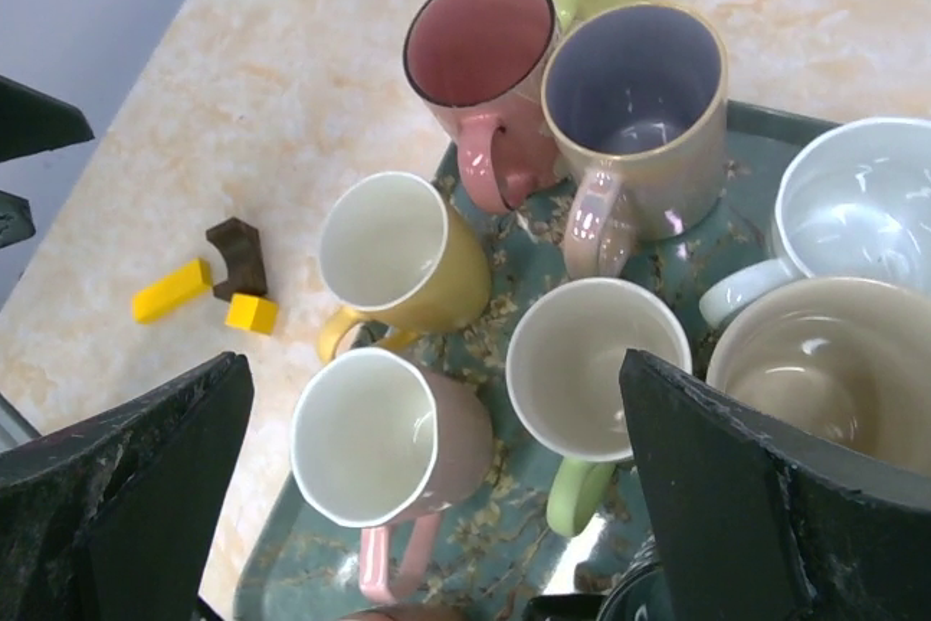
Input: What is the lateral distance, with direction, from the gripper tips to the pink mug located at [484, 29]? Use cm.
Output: Right by 2.4 cm
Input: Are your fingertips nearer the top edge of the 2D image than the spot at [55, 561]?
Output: Yes
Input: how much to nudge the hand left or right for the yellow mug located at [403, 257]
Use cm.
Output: Left by 2.7 cm
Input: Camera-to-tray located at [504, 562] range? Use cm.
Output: 36.4 cm
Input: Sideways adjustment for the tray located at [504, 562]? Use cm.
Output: Right by 3.5 cm
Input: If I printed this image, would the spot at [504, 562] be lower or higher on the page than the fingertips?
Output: Lower
